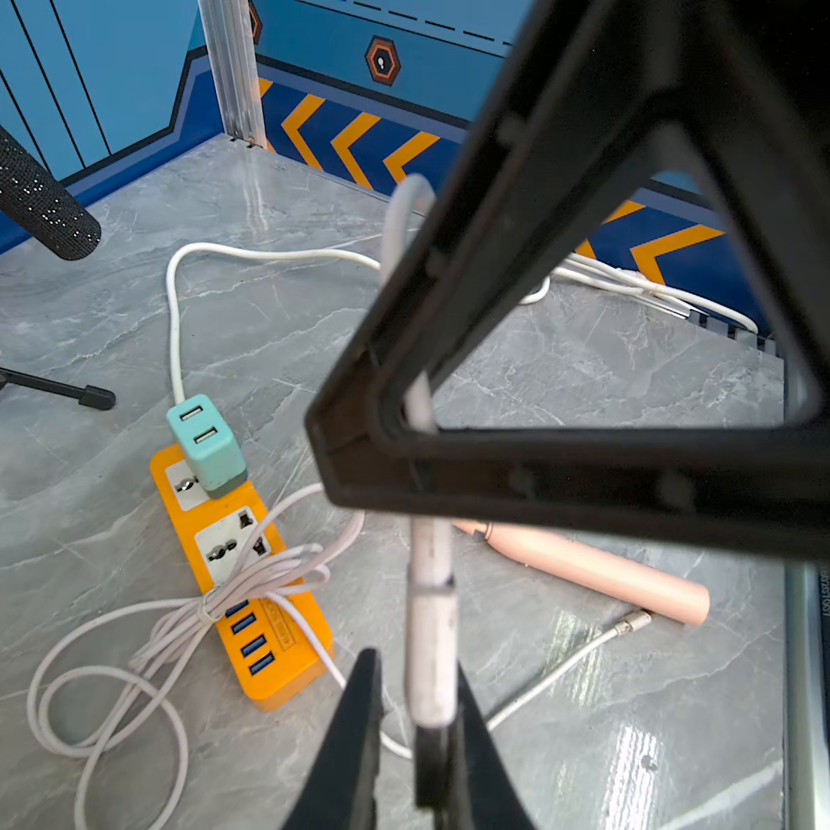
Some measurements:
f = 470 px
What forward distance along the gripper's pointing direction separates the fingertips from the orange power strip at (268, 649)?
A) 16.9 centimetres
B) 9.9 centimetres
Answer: B
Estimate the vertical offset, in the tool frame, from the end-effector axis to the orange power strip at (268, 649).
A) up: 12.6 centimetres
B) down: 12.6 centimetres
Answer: B
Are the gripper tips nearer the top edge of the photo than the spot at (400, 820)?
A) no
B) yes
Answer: B
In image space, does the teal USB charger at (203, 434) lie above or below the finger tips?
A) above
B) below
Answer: A
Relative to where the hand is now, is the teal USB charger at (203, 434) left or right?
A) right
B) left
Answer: B
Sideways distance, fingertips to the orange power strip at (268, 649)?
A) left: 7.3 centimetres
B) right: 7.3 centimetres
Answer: A
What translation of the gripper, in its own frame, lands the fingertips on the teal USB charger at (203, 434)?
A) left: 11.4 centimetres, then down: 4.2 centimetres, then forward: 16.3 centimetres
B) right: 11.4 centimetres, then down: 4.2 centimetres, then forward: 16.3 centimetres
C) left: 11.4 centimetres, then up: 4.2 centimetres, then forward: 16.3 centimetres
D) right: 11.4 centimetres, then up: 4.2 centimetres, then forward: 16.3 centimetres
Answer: A
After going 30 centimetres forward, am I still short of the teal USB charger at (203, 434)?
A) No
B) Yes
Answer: A
